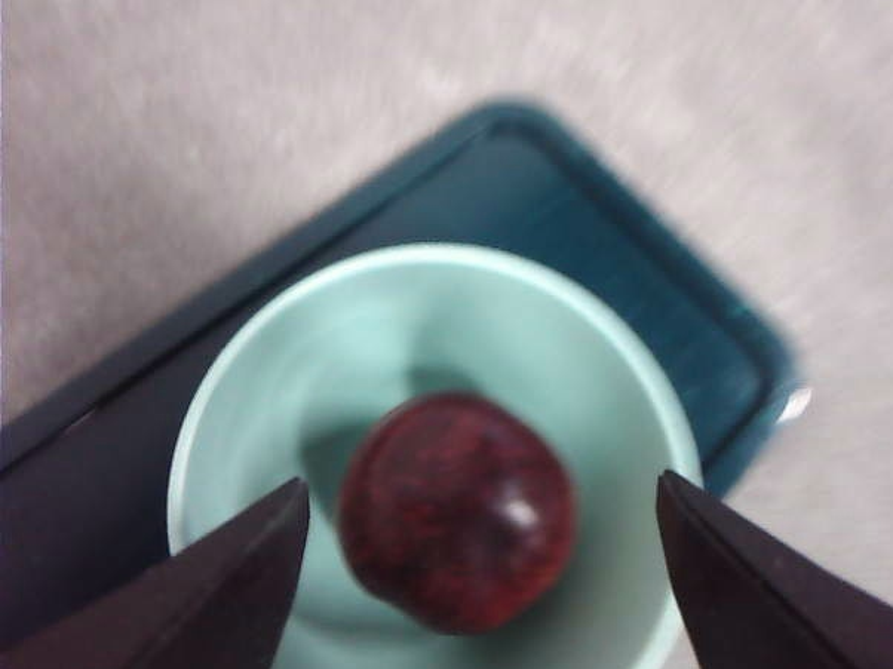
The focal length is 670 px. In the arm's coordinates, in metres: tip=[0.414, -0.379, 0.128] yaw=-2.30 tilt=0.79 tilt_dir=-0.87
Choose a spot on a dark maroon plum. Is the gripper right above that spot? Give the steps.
Dark maroon plum: at (457, 513)
Going straight down, the gripper lands at: (470, 520)
Error right in the picture ≈ -0.003 m
Error up in the picture ≈ 0.002 m
Picture right, in the arm's axes = (cos(yaw), sin(yaw)) = (cos(-2.30), sin(-2.30)) = (-0.666, -0.746)
Picture up, in the arm's axes = (-sin(yaw), cos(yaw)) = (0.746, -0.666)
Move = error right * picture right + error up * picture up = -0.003 * (-0.666, -0.746) + 0.002 * (0.746, -0.666) = (0.003, 0.001) m
Goal = tip + move = (0.414, -0.379) + (0.003, 0.001) = (0.417, -0.378) m
Distance to move = sqrt(0.003^2 + 0.001^2) = 0.003 m
Lined up (within 0.02 m)? 0.003 < 0.02, so yes
